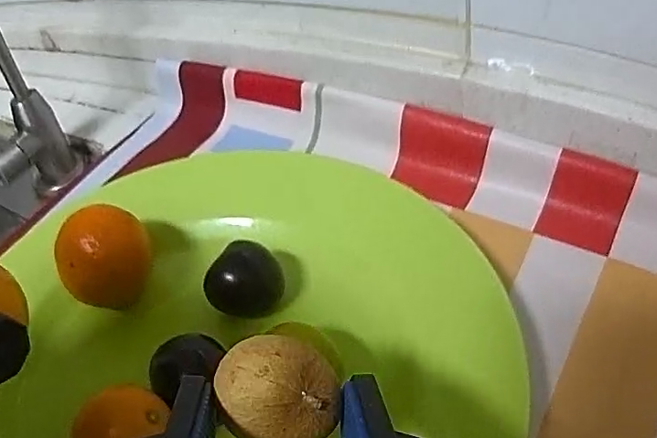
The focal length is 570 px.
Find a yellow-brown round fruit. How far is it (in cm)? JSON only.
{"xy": [276, 389], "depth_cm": 10.7}
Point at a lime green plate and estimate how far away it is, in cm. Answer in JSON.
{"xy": [414, 306], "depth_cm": 18.6}
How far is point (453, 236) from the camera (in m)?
0.194
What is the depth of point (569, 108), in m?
0.203
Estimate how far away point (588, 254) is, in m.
0.201
